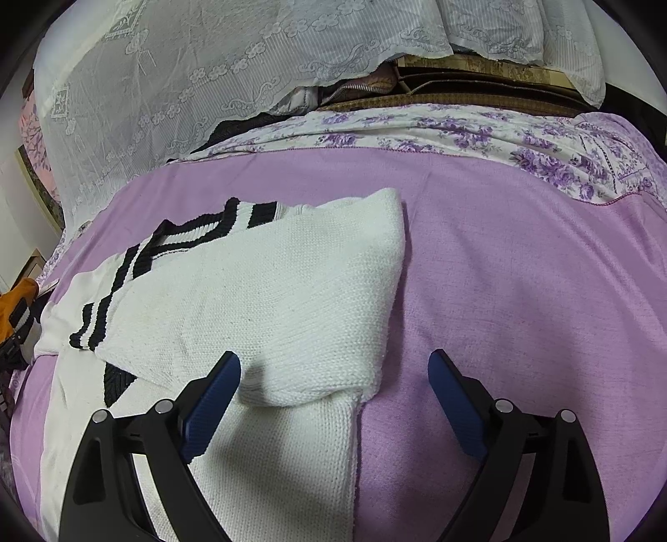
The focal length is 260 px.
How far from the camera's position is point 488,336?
0.103 metres

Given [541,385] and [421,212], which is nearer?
[541,385]

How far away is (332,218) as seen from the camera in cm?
18.1

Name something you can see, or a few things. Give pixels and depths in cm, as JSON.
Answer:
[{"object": "white knitted sweater", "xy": [271, 292], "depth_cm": 14.4}, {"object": "purple blanket", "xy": [520, 271], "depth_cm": 12.2}, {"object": "floral sheet", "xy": [458, 133], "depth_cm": 21.9}]

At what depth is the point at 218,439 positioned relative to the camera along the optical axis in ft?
0.308

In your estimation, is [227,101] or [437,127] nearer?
[437,127]

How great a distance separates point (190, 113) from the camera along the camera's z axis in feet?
1.579

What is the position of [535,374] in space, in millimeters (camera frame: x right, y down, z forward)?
(89, 41, 84)

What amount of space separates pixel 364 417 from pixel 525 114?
1.457ft

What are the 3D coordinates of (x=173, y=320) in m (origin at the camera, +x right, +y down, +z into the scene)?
(-0.105, 0.024, 0.141)

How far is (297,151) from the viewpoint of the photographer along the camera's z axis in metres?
0.297

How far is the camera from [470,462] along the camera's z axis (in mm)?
71

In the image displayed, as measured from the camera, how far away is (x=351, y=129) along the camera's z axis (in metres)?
0.285

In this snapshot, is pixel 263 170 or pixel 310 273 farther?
pixel 263 170

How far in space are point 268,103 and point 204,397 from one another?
60.2cm

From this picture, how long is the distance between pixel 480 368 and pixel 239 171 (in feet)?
1.159

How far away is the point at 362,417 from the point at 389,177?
0.195 metres

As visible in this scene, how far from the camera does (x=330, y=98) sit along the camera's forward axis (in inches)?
17.60
